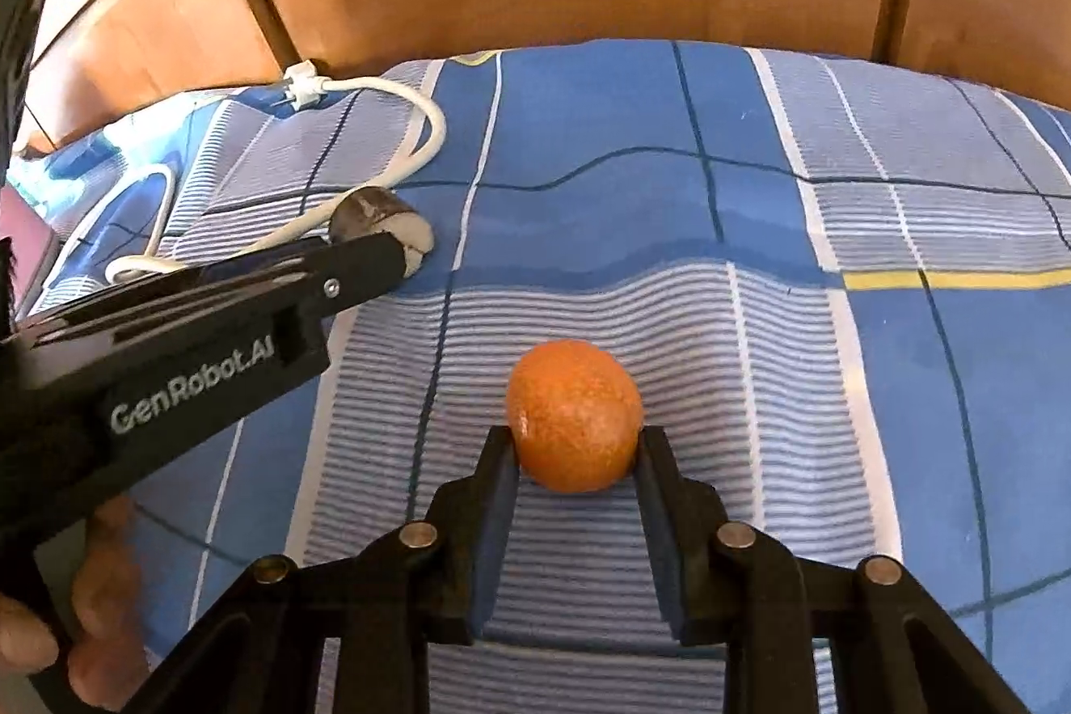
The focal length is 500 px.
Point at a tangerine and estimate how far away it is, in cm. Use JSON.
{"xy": [575, 427], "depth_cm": 10.6}
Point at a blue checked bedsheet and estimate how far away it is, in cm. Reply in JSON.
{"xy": [950, 390], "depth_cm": 11.9}
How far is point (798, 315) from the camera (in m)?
0.139
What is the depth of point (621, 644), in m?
0.097
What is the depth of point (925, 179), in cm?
16.6
